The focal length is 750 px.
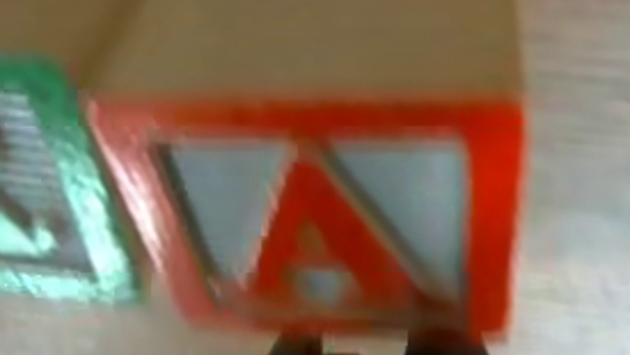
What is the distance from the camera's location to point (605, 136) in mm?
88

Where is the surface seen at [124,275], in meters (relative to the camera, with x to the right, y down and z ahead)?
(-0.017, 0.009, 0.068)

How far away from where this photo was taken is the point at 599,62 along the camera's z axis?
0.261ft

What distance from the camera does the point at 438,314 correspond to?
6.5 cm

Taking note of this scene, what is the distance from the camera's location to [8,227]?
6.5 cm

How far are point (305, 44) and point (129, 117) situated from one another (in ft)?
0.044

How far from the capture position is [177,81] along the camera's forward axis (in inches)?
2.00

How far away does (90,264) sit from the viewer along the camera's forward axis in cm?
6.7

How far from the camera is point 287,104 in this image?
49 mm

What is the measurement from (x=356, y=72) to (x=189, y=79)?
1.1 cm

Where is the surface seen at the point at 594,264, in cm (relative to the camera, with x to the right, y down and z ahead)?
(4.0, 1.2, 10.7)

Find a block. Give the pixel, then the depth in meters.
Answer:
(317, 211), 0.056 meters

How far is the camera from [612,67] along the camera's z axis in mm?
80
